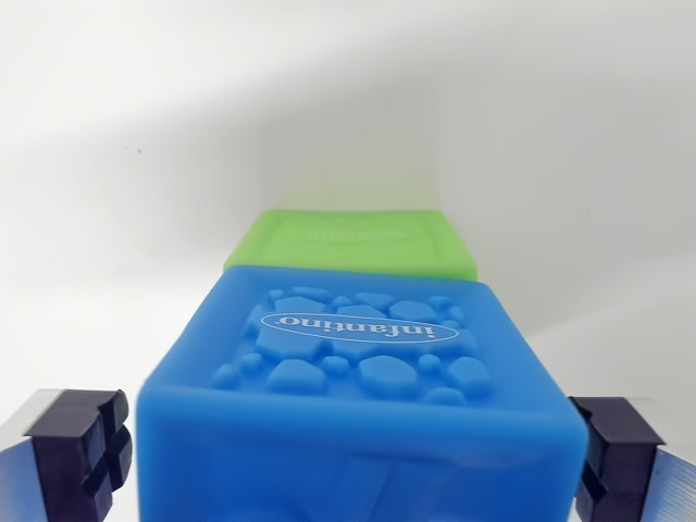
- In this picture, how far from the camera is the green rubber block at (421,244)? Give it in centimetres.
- 13.5 centimeters
